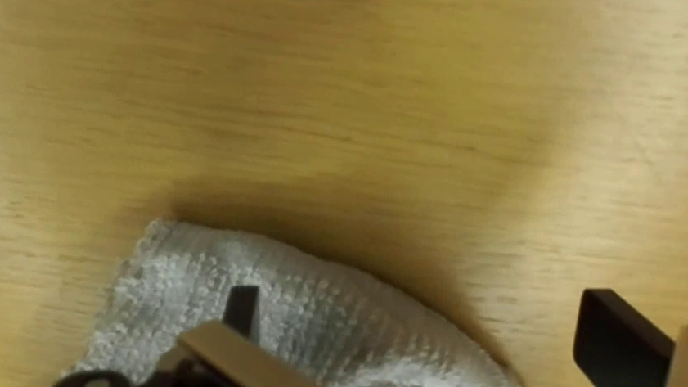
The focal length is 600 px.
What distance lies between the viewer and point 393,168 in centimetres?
21.0

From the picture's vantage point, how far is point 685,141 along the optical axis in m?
0.200

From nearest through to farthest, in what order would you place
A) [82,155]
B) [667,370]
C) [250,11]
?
1. [667,370]
2. [250,11]
3. [82,155]

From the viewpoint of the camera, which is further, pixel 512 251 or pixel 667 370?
pixel 512 251

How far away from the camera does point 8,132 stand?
218 millimetres

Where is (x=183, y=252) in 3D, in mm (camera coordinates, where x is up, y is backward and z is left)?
(-21, -209, 57)

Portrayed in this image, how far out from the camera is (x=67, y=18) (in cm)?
20.3

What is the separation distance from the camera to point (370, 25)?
197 millimetres

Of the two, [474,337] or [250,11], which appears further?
[474,337]

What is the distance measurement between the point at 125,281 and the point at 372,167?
0.097 meters

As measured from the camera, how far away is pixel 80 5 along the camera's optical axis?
0.202 m

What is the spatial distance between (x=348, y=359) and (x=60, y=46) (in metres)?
0.147

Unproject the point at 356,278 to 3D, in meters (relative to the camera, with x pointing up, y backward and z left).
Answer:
(-0.030, -0.212, -0.004)

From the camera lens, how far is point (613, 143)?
0.202 m

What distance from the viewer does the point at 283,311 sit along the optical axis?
0.201 m

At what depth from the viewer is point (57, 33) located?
0.673 feet

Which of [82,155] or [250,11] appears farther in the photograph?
[82,155]

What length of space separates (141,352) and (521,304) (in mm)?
137

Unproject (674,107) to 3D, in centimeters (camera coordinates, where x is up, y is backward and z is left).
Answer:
(2.7, -19.7, -10.3)

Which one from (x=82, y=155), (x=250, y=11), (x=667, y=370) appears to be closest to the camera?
(x=667, y=370)

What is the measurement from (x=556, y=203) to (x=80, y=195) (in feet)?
0.568

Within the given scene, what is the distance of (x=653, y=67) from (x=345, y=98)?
9.5cm

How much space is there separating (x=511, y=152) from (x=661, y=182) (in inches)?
1.94
